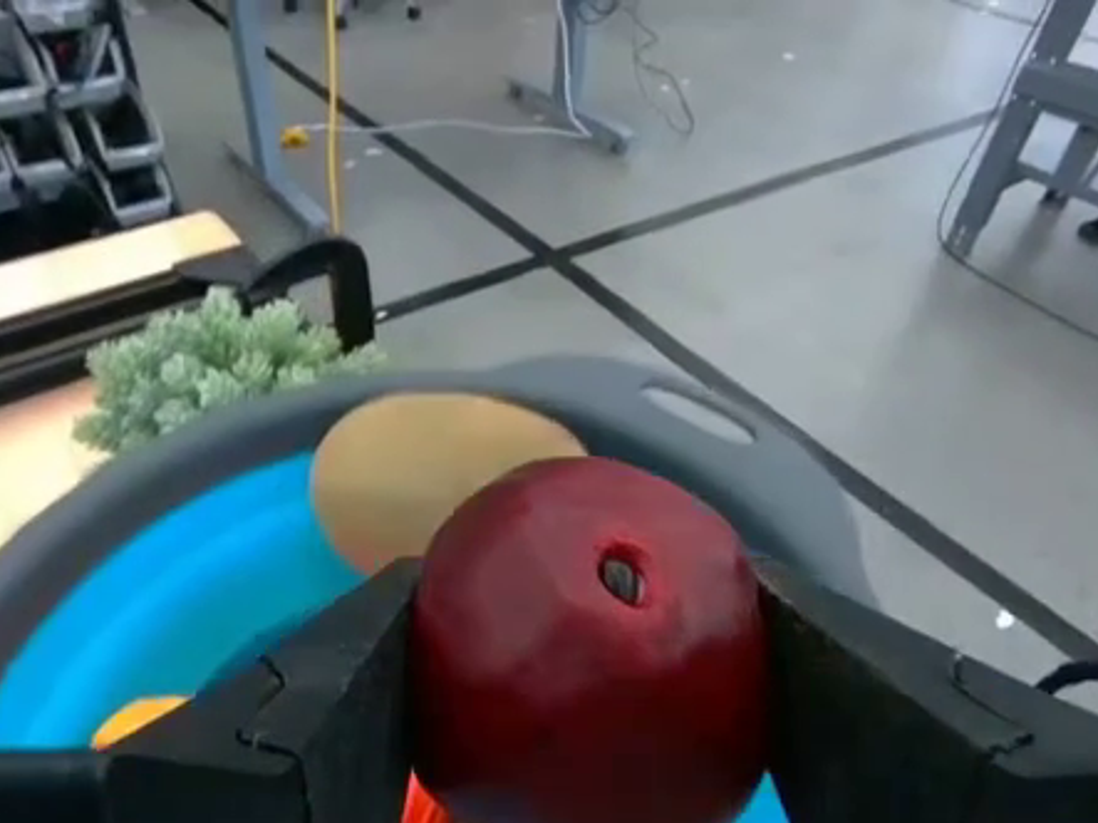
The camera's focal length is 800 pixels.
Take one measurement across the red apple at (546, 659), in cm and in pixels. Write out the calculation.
Real span: about 4.0 cm
Edges: (412, 659), (767, 659)
Apparent span = 767 - 412 = 355 px
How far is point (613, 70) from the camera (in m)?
3.46
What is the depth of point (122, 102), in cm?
196.6
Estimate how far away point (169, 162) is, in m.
2.60
